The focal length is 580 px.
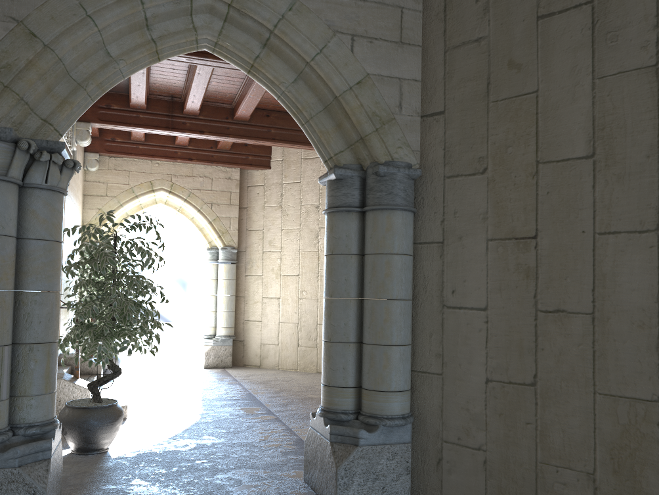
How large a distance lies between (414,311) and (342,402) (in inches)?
24.2

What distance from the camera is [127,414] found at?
4980 millimetres

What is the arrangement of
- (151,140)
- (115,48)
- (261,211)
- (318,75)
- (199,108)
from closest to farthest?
(115,48), (318,75), (199,108), (151,140), (261,211)

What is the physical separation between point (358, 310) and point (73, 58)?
1.80 meters

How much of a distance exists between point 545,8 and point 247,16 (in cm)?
141

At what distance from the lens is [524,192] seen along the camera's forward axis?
2738 millimetres

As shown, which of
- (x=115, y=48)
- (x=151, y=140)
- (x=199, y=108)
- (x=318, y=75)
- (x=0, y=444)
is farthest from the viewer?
(x=151, y=140)

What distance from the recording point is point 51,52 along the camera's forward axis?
255cm

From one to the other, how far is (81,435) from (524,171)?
3.08 metres

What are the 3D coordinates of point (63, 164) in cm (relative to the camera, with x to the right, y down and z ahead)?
(-124, -38, 273)

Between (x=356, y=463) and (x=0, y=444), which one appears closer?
(x=0, y=444)

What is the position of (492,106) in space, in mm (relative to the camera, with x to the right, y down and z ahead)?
(801, -688, 2891)

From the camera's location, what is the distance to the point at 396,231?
2975 millimetres

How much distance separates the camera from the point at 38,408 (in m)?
2.56

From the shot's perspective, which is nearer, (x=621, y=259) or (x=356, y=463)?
(x=621, y=259)

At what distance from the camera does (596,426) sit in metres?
2.42

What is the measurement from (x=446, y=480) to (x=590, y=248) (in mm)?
1343

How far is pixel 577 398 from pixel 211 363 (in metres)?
6.52

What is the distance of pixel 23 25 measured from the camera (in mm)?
2529

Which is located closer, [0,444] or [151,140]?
[0,444]

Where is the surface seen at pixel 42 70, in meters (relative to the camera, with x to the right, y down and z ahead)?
(-1.24, -0.76, 2.55)

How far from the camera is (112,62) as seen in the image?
2781mm

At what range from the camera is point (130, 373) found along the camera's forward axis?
756 centimetres
